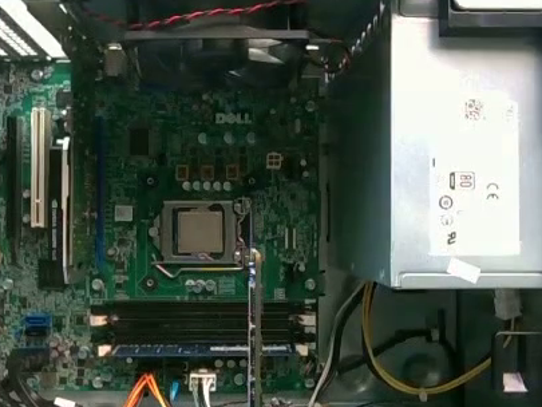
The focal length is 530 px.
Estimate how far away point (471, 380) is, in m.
0.374
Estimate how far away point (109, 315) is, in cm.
38.0
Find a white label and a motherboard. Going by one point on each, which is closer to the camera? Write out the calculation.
White label: pixel (474, 196), depth ≈ 25.1 cm
Motherboard: pixel (138, 200), depth ≈ 39.2 cm
Comparison: 25.1 < 39.2
Closer: white label
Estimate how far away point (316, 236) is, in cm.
39.3
